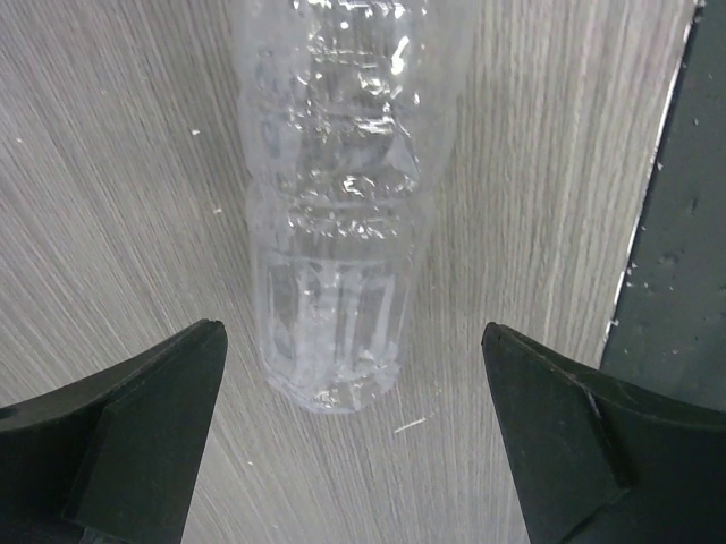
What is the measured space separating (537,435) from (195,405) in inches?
3.36

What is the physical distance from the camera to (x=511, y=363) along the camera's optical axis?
0.118 m

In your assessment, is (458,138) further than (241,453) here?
No

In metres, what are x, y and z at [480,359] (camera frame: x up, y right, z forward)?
(-0.045, 0.061, 0.233)

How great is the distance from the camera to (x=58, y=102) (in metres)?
0.172

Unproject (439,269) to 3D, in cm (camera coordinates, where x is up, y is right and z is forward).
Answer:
(0.2, 3.4, 20.1)

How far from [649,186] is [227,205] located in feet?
0.559

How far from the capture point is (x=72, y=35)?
0.157 m

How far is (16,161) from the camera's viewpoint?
0.622 ft

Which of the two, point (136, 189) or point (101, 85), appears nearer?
point (101, 85)

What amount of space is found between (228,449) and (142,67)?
247mm

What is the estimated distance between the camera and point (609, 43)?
0.143 meters

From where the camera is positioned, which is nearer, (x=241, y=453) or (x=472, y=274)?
(x=472, y=274)

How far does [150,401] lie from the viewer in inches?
3.65

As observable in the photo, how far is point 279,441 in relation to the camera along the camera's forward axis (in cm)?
29.7

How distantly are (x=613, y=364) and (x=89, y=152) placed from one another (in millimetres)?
262

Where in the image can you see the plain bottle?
[335, 227]

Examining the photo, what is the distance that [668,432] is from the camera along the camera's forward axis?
0.192 feet
